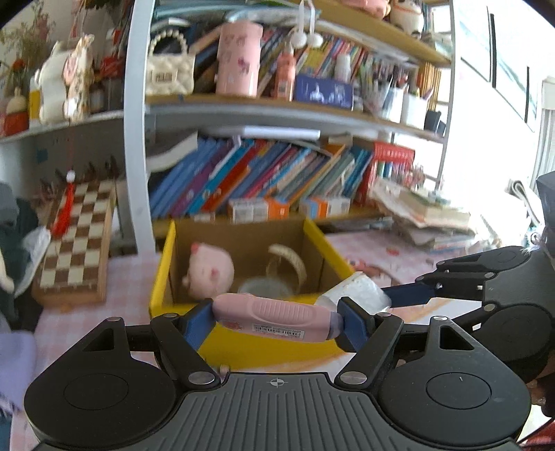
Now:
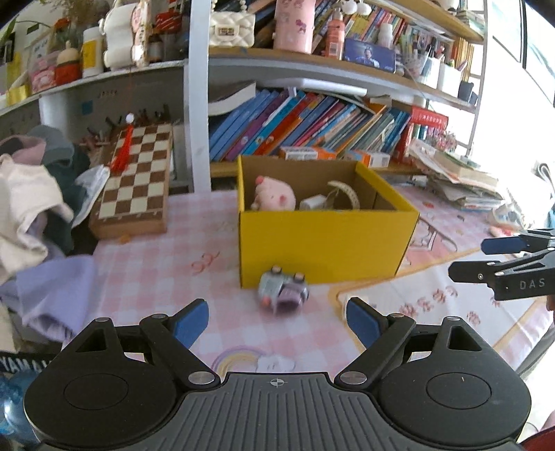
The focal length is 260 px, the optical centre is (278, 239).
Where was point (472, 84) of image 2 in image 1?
[439, 113]
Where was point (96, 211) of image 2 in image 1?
[38, 278]
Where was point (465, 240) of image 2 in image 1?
hidden
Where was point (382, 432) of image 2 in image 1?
on the gripper
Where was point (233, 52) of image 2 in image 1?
[173, 99]
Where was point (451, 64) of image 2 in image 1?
[416, 93]
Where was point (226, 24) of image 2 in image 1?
[163, 69]
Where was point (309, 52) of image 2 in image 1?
[254, 95]
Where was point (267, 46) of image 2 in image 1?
[211, 90]
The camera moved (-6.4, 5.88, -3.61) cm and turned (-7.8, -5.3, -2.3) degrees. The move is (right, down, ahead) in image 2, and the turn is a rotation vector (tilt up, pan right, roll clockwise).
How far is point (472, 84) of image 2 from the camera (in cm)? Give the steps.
Same point in image 1: (439, 113)
Lens distortion: too large to triangulate
Estimated depth ≈ 57.3 cm
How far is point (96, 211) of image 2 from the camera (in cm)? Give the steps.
Same point in image 1: (38, 278)
Lens distortion: too large to triangulate
Estimated depth ≈ 37.8 cm
